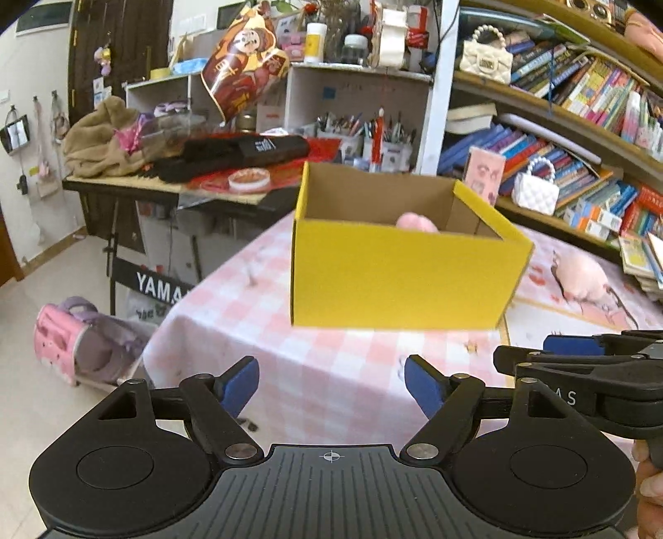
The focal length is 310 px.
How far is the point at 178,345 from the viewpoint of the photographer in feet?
1.11

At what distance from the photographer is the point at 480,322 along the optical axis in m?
0.33

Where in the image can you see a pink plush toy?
(417,222)

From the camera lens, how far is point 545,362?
0.11 meters

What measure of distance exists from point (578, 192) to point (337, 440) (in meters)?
0.87

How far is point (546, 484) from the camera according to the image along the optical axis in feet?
0.13

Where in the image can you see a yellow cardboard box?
(398, 274)

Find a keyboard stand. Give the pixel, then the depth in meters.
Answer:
(162, 286), 0.986 meters

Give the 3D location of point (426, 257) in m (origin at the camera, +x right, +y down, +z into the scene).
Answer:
(0.085, -0.026, 0.275)

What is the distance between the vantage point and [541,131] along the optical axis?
0.59m

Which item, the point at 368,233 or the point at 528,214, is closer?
the point at 368,233

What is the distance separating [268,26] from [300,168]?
1.600 feet

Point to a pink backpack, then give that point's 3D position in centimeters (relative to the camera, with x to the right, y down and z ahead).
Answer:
[79,344], at (-79.3, 18.5, 71.0)

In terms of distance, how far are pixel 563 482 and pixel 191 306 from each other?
0.35 m

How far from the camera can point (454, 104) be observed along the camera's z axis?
2.282 feet

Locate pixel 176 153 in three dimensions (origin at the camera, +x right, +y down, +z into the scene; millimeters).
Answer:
(-463, -387, 766)

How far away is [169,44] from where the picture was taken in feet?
3.17

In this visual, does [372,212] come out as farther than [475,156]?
No

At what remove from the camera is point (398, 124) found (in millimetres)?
860

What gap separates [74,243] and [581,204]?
2984 mm
